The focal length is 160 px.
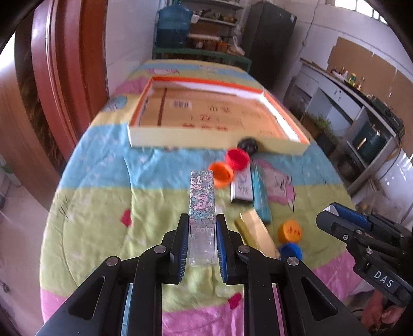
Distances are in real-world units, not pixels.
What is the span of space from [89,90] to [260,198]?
33.9 centimetres

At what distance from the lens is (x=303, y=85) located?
3.868ft

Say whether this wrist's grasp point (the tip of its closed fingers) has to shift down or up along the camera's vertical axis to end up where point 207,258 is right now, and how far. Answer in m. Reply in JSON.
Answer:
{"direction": "down", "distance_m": 0.021}

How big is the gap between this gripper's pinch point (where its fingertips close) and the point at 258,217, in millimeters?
60

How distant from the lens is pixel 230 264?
0.234 ft

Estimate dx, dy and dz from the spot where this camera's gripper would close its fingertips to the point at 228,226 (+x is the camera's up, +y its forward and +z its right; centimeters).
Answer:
(-1.6, 2.8, 2.7)

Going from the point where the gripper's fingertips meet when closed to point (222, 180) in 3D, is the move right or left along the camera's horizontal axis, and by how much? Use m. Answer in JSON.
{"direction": "right", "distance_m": 0.021}

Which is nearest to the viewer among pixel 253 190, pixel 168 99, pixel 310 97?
pixel 253 190

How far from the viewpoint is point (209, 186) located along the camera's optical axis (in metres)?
0.13

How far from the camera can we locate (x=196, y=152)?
21.4 cm

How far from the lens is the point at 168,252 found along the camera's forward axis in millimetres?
77

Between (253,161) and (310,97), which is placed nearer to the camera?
(253,161)

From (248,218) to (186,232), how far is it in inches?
2.94

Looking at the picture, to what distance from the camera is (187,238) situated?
0.329ft

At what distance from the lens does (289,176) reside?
22.0 centimetres

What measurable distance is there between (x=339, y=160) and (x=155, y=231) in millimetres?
1511

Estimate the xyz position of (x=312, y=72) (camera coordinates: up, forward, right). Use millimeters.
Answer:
(982, 994, 1027)

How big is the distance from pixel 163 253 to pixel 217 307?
0.09 meters

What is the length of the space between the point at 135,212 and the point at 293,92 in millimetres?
1871

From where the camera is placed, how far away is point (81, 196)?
0.14 meters

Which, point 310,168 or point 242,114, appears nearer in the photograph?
point 310,168

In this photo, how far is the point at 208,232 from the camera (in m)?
0.11

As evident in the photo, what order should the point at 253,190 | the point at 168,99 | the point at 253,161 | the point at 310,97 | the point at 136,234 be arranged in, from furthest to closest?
1. the point at 310,97
2. the point at 168,99
3. the point at 253,161
4. the point at 253,190
5. the point at 136,234

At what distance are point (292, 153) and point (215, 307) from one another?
262 millimetres

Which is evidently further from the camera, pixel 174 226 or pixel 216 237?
pixel 174 226

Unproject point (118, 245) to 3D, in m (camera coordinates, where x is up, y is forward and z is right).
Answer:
(-0.064, 0.124, -0.080)

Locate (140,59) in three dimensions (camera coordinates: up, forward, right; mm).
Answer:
(538, 544, -290)
